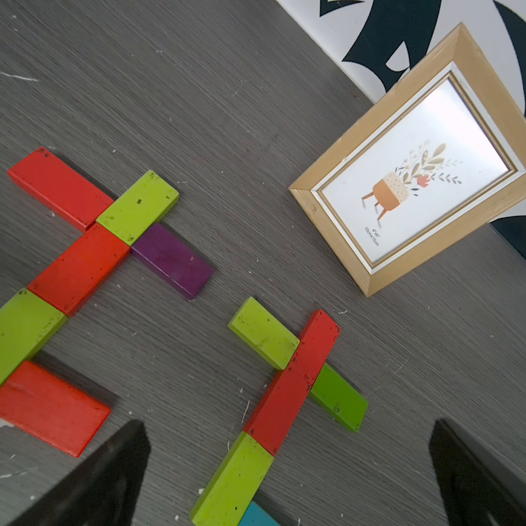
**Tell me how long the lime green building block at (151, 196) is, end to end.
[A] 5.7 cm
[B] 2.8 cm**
A

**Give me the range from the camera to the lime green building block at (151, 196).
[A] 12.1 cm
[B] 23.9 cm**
B

